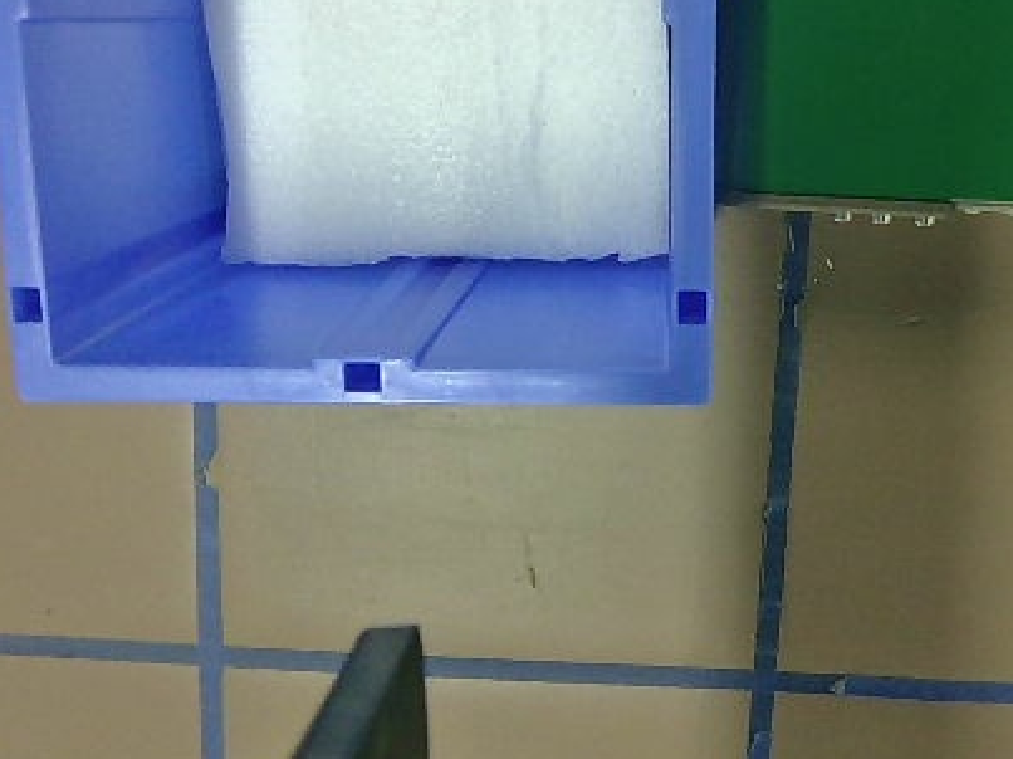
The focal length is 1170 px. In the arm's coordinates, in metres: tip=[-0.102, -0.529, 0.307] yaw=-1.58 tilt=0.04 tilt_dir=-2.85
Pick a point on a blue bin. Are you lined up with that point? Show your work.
Blue bin: at (129, 312)
Where the gripper would land: (720, 336)
Offset right in the image ≈ -0.189 m
Offset up in the image ≈ 0.001 m
Image right, in the arm's axes = (cos(yaw), sin(yaw)) = (cos(-1.58), sin(-1.58)) = (-0.009, -1.000)
Image up, in the arm's axes = (-sin(yaw), cos(yaw)) = (1.000, -0.009)
Move = offset right * image right + offset up * image up = -0.189 * (-0.009, -1.000) + 0.001 * (1.000, -0.009) = (0.003, 0.189) m
New position = tip + move = (-0.102, -0.529) + (0.003, 0.189) = (-0.099, -0.340) m
Length of the move = sqrt(0.003^2 + 0.189^2) = 0.189 m
Lined up (within 0.02 m)? 0.189 >= 0.02, so no
